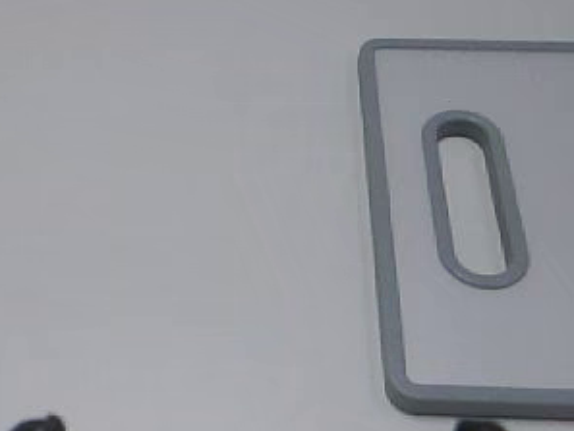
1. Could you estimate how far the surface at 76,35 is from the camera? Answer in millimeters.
Roughly 526mm.
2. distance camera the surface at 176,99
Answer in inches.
19.5in.
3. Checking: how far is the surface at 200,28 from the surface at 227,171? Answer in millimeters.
About 111mm.
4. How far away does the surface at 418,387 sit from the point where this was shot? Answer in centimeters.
Estimated at 37.8cm.
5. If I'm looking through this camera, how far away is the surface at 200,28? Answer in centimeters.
I'd say 53.5cm.
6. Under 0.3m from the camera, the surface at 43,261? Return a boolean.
false
